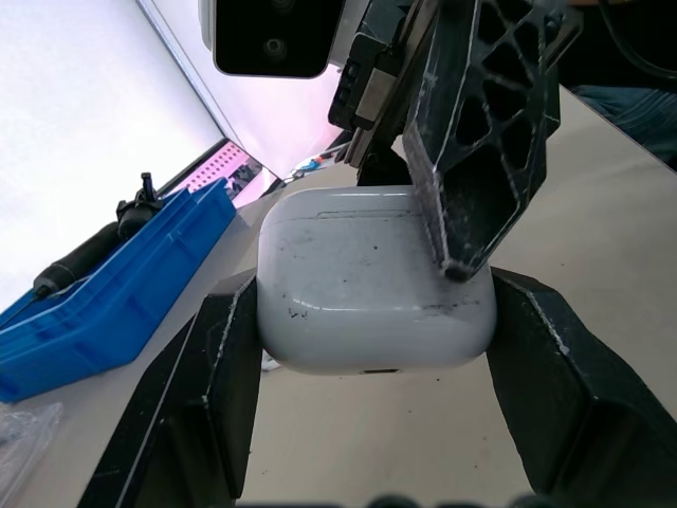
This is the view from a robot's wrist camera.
Of the spot at pixel (x=467, y=51) and the spot at pixel (x=364, y=105), which lies nearer to the camera?
A: the spot at pixel (x=364, y=105) B: the spot at pixel (x=467, y=51)
B
Is the spot at pixel (x=354, y=96) nearer than 3.4 inches to the camera or not?
A: Yes B: No
B
Quick one: depth of the spot at pixel (x=234, y=362)?
A: 2.8 inches B: 1.6 inches C: 0.9 inches D: 4.9 inches
A
